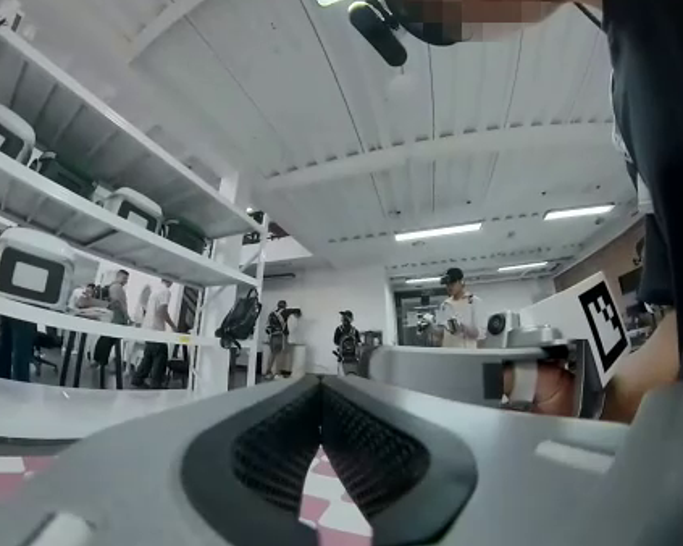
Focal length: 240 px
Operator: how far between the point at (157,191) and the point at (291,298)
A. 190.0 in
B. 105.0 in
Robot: A. 190.0 in
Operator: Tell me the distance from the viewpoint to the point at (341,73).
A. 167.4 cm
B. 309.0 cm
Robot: A. 167.4 cm
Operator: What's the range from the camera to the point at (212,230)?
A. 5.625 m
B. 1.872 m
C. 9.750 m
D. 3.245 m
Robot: B. 1.872 m
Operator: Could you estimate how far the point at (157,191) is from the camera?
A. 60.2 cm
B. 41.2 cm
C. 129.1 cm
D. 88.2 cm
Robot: C. 129.1 cm
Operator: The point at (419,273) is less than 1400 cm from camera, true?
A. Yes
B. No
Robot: A. Yes
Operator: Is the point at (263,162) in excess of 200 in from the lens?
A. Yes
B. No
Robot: B. No
